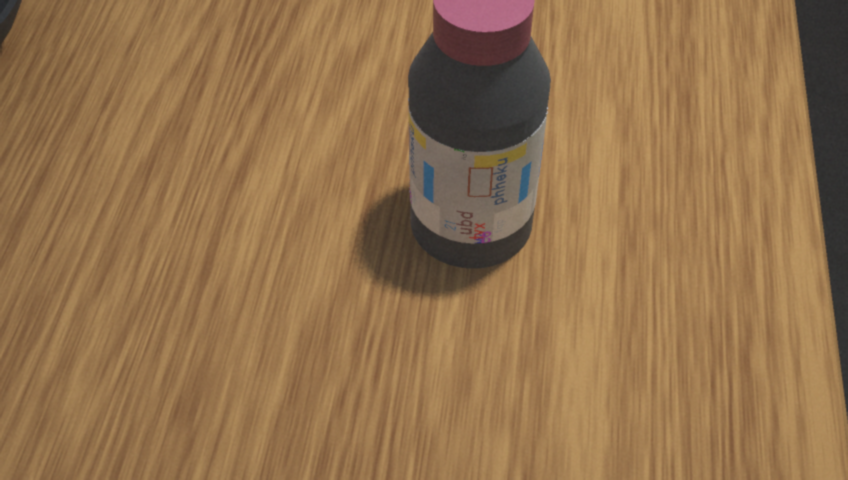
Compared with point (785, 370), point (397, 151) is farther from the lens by six centimetres.
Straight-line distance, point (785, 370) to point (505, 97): thirteen centimetres.
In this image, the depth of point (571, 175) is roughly forty centimetres.
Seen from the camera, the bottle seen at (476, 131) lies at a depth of thirty-two centimetres.
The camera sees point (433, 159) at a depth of thirty-four centimetres.
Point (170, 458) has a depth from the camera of thirty-three centimetres.
